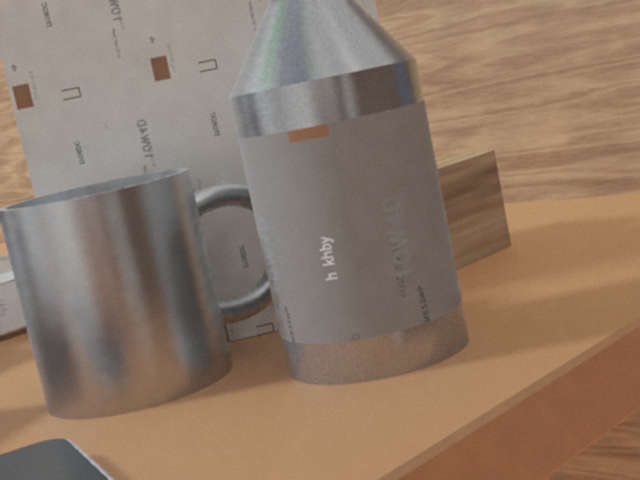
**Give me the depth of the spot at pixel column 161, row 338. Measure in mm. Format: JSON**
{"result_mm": 389}

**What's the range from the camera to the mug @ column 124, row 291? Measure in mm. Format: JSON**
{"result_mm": 383}

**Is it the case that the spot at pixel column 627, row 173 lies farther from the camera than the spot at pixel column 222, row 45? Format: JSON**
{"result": true}

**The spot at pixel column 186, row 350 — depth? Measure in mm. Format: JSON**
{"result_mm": 395}

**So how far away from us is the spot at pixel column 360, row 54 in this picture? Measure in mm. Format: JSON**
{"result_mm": 355}

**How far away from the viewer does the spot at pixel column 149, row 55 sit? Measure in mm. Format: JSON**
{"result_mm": 447}

